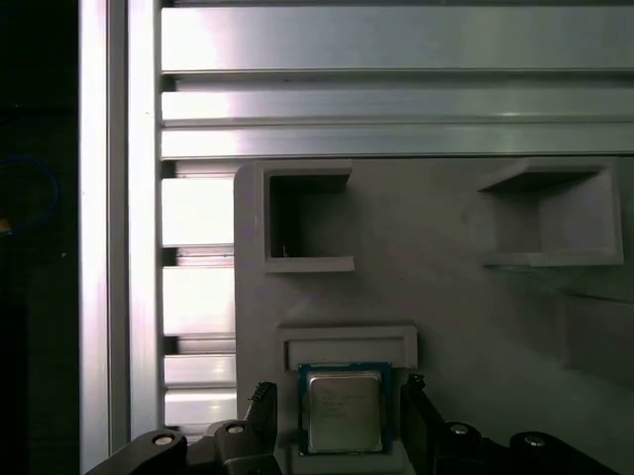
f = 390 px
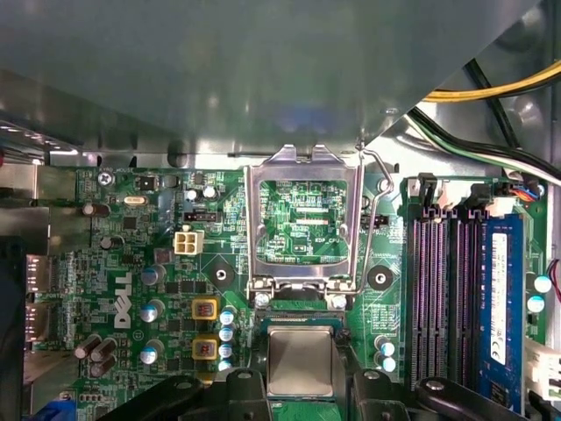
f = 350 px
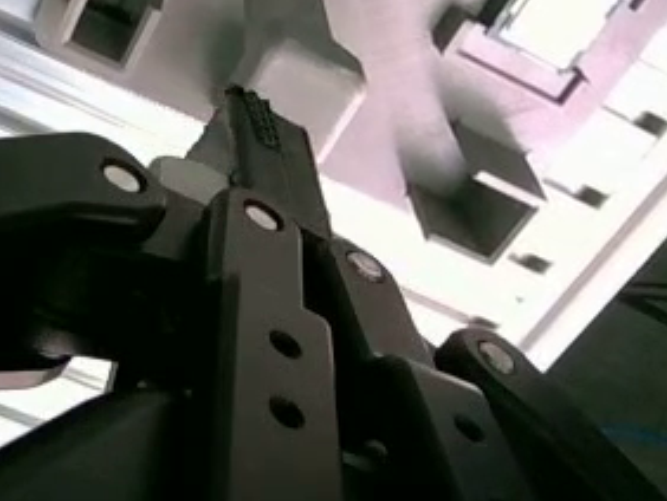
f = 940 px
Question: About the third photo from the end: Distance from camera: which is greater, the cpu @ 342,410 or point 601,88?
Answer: point 601,88

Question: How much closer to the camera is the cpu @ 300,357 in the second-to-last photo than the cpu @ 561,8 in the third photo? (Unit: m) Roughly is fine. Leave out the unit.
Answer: 0.20

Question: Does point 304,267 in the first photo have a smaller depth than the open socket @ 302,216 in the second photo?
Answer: yep

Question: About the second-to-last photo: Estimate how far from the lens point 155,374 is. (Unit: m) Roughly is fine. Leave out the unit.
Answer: 0.16

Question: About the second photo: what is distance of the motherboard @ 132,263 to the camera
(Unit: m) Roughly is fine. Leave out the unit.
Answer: 0.16

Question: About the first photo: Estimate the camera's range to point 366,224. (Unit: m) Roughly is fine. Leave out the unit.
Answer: 0.17

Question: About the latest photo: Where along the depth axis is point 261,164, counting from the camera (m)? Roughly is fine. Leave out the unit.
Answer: 0.15

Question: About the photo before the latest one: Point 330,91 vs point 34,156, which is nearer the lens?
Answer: point 330,91

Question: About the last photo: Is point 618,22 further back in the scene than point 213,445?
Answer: yep

